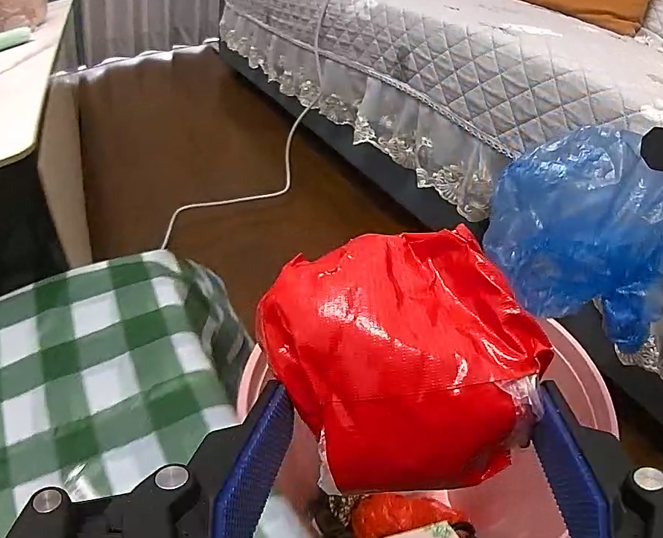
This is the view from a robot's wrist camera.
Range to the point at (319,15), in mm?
About 850 mm from the camera.
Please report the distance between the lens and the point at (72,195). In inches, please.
Close to 17.9 in.
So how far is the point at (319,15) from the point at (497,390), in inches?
Roughly 36.9 in in a straight line.
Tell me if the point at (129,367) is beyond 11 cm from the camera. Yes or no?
Yes.
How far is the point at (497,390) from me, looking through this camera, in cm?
Its depth is about 9.6 cm.
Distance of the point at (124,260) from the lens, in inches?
Close to 12.3 in.
